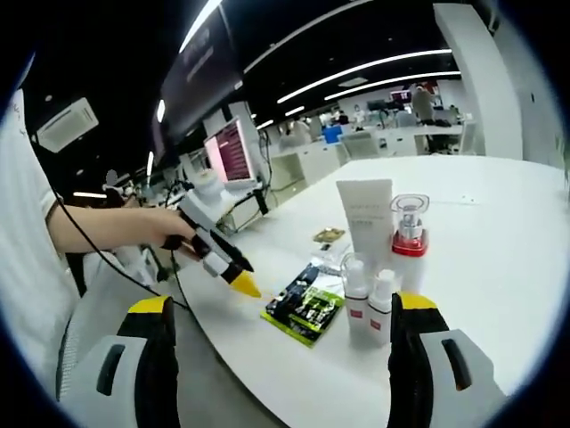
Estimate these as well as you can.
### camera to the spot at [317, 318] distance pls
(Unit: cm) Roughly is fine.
25 cm

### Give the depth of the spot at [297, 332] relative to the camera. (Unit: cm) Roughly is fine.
24 cm

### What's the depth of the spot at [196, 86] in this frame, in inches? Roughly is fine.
20 in

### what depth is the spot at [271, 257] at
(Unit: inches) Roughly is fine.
18 in

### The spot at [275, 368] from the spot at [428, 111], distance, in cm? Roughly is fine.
433 cm

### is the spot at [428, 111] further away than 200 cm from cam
Yes

